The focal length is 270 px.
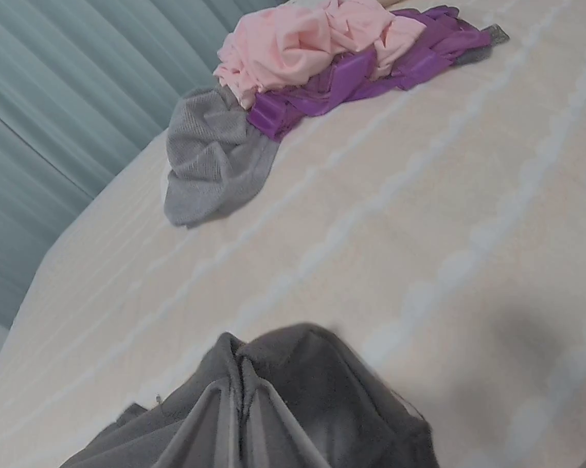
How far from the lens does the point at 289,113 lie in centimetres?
33.1

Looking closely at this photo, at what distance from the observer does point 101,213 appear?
649 millimetres

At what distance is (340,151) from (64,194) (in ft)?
5.435

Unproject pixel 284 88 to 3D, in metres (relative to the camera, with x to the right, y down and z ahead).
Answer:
(-0.004, -0.184, 0.316)

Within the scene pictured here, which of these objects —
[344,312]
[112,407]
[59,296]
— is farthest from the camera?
[59,296]

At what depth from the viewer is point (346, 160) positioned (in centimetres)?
24.5

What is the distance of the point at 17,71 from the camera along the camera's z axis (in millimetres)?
762

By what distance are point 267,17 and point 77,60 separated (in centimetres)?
135.1

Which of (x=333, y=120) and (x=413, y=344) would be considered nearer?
(x=413, y=344)

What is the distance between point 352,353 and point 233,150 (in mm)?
244

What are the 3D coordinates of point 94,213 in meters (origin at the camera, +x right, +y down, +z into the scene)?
(-0.662, -0.077, 0.735)

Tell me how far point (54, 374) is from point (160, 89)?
1.386 metres

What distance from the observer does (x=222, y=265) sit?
0.766 ft

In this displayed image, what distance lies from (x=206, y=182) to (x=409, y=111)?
22.3 centimetres

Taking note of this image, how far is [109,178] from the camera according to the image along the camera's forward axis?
4.142 ft

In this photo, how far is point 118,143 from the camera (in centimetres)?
120.0

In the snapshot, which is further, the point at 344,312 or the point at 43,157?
the point at 43,157

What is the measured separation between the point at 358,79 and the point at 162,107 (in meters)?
1.294

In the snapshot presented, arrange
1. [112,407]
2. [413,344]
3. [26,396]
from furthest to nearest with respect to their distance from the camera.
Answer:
[26,396]
[112,407]
[413,344]

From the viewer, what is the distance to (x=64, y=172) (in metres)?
1.129

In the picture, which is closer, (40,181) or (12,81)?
(12,81)

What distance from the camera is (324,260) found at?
18.5cm

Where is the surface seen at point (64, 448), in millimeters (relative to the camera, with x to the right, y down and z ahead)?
(-225, 229, 158)
